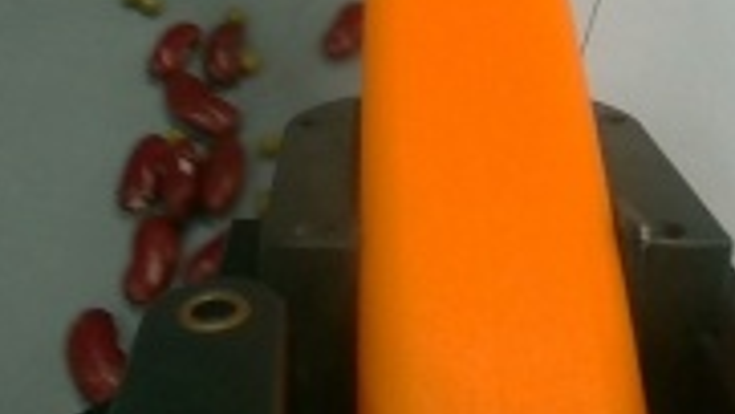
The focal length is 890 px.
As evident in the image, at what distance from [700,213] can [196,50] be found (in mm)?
120

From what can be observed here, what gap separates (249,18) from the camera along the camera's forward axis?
181 millimetres

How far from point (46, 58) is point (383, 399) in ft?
0.43

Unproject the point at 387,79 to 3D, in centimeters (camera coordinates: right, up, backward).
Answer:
(0.2, 1.3, -8.9)

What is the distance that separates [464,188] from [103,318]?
3.42 inches

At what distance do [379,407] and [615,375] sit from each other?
19 millimetres

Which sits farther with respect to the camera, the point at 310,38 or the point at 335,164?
the point at 310,38

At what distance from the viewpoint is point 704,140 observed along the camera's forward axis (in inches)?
6.45

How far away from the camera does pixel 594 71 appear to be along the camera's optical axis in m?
0.17

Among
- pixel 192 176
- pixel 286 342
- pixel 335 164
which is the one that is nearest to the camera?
pixel 286 342

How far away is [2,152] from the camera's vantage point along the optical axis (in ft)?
0.54

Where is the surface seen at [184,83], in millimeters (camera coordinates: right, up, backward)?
(-36, 24, -171)

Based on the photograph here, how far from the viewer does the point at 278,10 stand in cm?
18.2

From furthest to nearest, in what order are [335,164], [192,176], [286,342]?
1. [192,176]
2. [335,164]
3. [286,342]

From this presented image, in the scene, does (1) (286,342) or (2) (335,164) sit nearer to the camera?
(1) (286,342)

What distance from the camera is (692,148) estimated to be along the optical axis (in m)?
0.16

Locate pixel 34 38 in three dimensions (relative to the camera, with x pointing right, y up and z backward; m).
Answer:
(-0.068, 0.035, -0.180)

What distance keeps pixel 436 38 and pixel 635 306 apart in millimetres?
33

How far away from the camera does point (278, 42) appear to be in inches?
7.01

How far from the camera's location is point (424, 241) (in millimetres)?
78

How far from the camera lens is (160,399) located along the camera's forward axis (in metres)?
0.06

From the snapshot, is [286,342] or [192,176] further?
[192,176]

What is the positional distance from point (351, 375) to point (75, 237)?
9.1 centimetres
